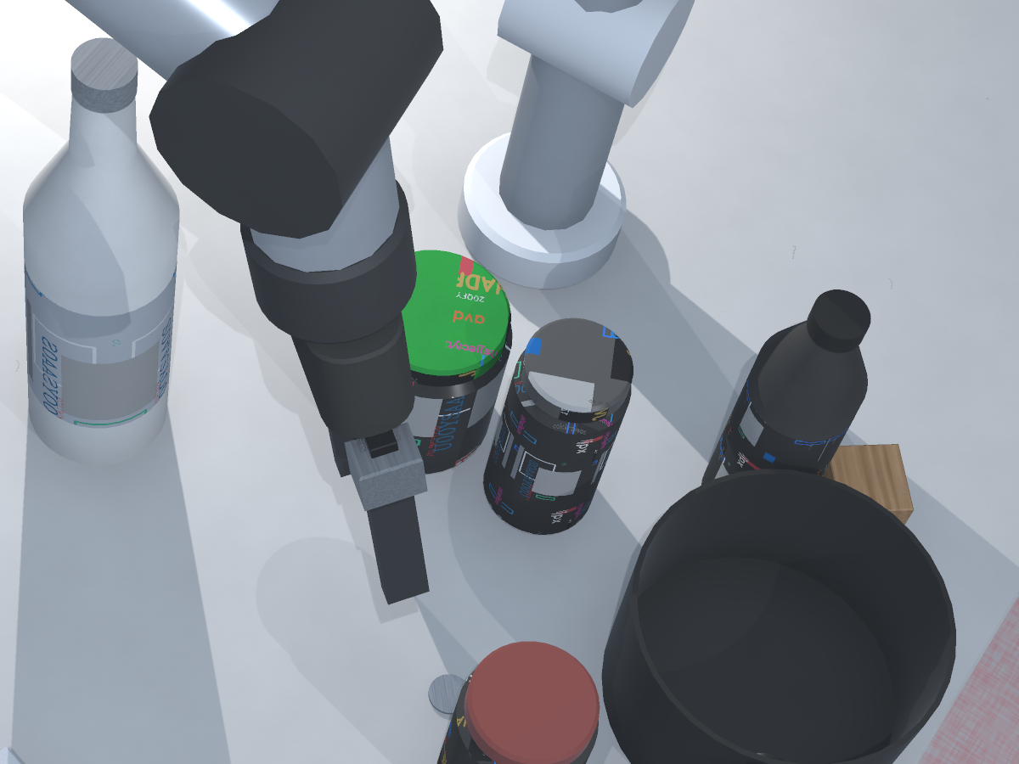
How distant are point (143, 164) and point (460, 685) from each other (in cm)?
33.2

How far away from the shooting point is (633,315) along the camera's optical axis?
1.422 metres

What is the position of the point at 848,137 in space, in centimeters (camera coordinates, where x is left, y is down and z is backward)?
(-21.4, -15.4, -151.9)

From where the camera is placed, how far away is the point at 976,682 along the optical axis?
217.6 centimetres

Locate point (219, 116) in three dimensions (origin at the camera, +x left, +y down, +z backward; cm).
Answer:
(9.5, -8.7, -78.8)

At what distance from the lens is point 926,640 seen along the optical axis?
126.8 cm

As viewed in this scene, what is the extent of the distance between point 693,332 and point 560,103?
0.188m

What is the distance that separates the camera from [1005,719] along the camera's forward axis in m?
2.161

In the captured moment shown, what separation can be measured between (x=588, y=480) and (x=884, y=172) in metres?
0.346

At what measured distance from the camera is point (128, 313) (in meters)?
1.194

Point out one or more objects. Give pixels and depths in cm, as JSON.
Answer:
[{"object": "bottle", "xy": [99, 273], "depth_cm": 115.8}]

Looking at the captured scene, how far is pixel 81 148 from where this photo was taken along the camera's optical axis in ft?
3.657

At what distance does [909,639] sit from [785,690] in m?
0.073

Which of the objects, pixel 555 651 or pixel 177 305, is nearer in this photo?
pixel 555 651

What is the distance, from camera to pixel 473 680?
3.831 ft

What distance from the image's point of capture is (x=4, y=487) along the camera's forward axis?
1.299 meters

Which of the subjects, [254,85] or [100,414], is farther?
[100,414]

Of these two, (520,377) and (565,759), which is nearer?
(565,759)
